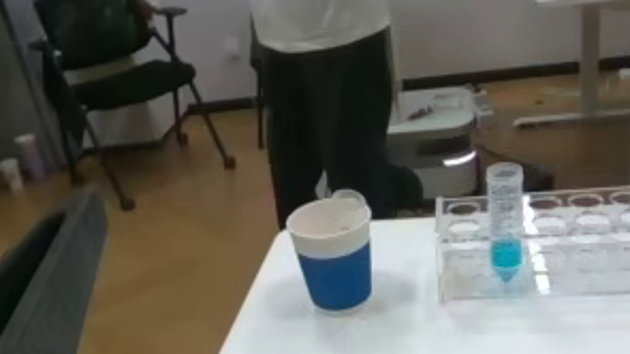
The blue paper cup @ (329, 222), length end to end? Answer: Physically, the blue paper cup @ (329, 222) is about 10.5 cm in length.
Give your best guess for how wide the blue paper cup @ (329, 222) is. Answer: The blue paper cup @ (329, 222) measures 6.4 cm across.
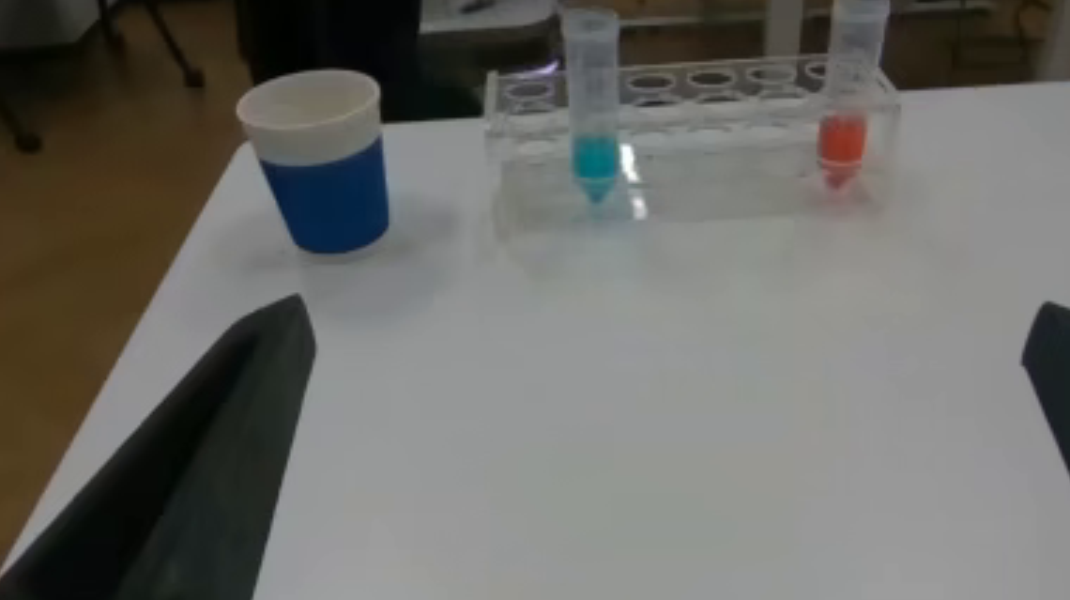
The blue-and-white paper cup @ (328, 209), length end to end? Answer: Physically, the blue-and-white paper cup @ (328, 209) is about 10.2 cm in length.
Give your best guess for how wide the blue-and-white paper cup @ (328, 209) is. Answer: The blue-and-white paper cup @ (328, 209) measures 6.3 cm across.
